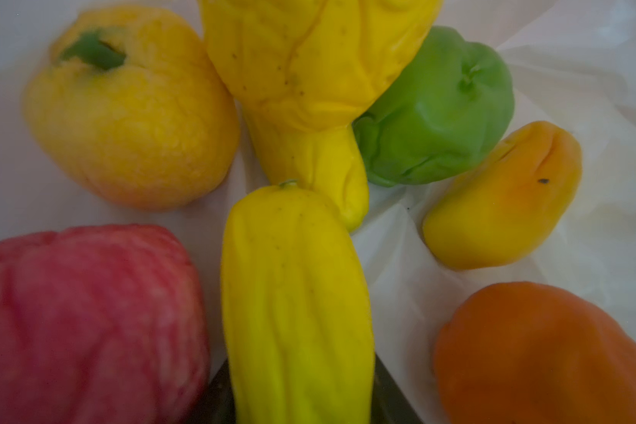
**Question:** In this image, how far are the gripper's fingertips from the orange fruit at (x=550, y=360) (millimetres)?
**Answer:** around 83 mm

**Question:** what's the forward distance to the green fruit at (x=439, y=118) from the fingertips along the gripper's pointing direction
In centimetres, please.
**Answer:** around 4.4 cm

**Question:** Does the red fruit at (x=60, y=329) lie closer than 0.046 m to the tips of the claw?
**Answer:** no

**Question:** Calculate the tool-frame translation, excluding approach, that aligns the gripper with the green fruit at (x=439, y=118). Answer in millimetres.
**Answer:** right: 57 mm, up: 70 mm

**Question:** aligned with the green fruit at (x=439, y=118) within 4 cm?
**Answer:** no

